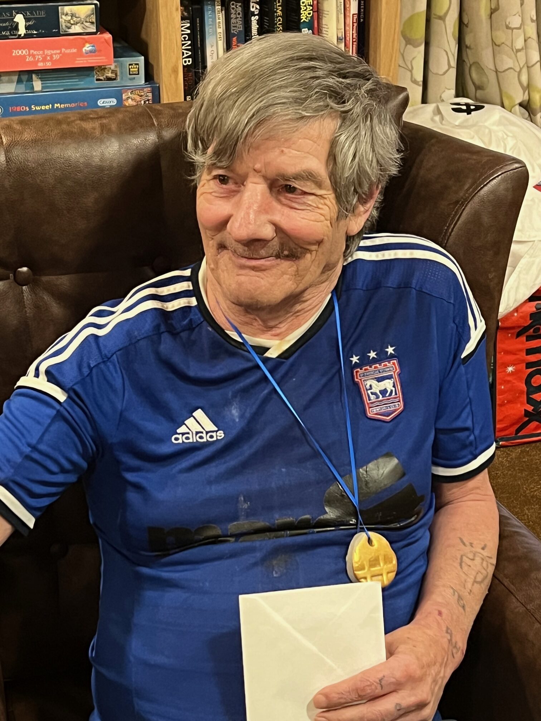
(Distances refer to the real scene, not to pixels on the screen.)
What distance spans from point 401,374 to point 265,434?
0.67ft

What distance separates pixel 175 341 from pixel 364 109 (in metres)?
0.39

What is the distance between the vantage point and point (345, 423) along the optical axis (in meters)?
1.12

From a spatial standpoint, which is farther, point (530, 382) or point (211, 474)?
point (530, 382)

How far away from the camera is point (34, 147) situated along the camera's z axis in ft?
3.96

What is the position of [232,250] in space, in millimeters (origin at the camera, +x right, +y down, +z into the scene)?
(-48, -139, 1069)

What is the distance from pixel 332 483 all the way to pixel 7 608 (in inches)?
22.5

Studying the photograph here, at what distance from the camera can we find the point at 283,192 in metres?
1.06

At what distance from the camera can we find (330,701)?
3.20 feet

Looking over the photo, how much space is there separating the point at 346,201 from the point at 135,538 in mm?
515

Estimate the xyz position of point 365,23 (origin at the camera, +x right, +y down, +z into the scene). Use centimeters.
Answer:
(23, -80, 201)

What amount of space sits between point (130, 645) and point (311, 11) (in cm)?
146

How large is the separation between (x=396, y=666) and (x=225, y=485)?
30 centimetres

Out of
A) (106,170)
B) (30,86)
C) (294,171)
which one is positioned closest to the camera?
(294,171)

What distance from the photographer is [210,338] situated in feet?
3.68

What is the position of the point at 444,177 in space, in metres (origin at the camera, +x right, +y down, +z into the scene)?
(0.26, -0.28, 1.28)

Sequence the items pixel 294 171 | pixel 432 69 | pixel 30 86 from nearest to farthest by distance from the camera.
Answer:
pixel 294 171 → pixel 30 86 → pixel 432 69

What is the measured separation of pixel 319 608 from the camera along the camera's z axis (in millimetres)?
1016

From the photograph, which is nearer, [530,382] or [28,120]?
[28,120]

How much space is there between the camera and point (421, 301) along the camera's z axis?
1.18 metres

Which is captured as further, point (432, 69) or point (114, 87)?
point (432, 69)

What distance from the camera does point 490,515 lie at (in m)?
1.21

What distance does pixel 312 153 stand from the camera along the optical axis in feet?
3.44
